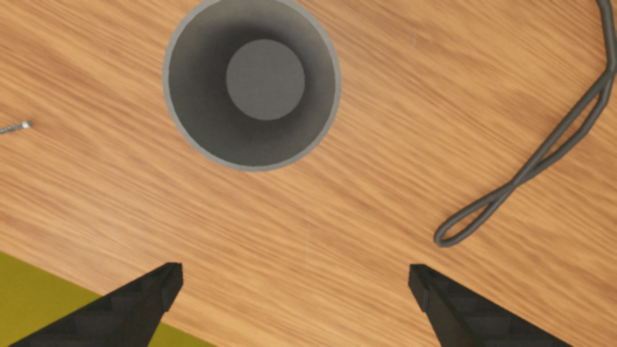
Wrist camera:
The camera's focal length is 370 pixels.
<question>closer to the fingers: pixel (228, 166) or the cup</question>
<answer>Pixel (228, 166) sits closer.</answer>
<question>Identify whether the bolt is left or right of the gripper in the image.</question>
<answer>Left.</answer>
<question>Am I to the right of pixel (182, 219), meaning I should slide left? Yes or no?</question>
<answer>yes</answer>
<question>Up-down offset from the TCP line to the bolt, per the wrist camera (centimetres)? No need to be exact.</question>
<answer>Looks like 6 centimeters up.</answer>
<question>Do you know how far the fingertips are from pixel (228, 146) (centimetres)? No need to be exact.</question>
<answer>It's 8 centimeters.</answer>
